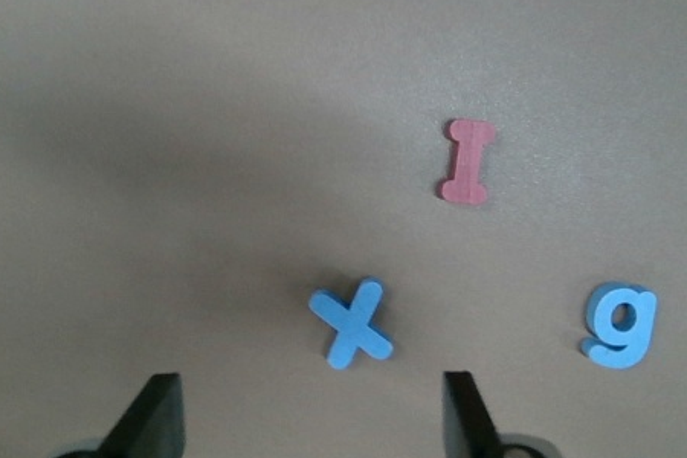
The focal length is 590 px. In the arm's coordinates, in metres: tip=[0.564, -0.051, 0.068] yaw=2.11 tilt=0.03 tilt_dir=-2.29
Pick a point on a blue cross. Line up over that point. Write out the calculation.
Blue cross: at (350, 321)
Going straight down, the gripper lands at: (323, 318)
Offset right in the picture ≈ 0.010 m
Offset up in the picture ≈ 0.000 m
Picture right, in the arm's axes = (cos(yaw), sin(yaw)) = (cos(2.11), sin(2.11)) = (-0.513, 0.858)
Picture up, in the arm's axes = (-sin(yaw), cos(yaw)) = (-0.858, -0.513)
Move = offset right * picture right + offset up * picture up = 0.010 * (-0.513, 0.858) + 0.000 * (-0.858, -0.513) = (-0.005, 0.009) m
Goal = tip + move = (0.564, -0.051) + (-0.005, 0.009) = (0.559, -0.042) m
Length of the move = sqrt((-0.005)^2 + 0.009^2) = 0.010 m
Lined up before the move (within 0.02 m)? 0.010 < 0.02, so yes
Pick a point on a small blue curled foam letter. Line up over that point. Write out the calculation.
Small blue curled foam letter: at (620, 342)
Going straight down, the gripper lands at: (323, 318)
Offset right in the picture ≈ 0.116 m
Offset up in the picture ≈ -0.011 m
Picture right, in the arm's axes = (cos(yaw), sin(yaw)) = (cos(2.11), sin(2.11)) = (-0.513, 0.858)
Picture up, in the arm's axes = (-sin(yaw), cos(yaw)) = (-0.858, -0.513)
Move = offset right * picture right + offset up * picture up = 0.116 * (-0.513, 0.858) + (-0.011) * (-0.858, -0.513) = (-0.050, 0.105) m
Goal = tip + move = (0.564, -0.051) + (-0.050, 0.105) = (0.514, 0.054) m
Length of the move = sqrt((-0.050)^2 + 0.105^2) = 0.116 m
Lined up before the move (within 0.02 m)? 0.116 >= 0.02, so no
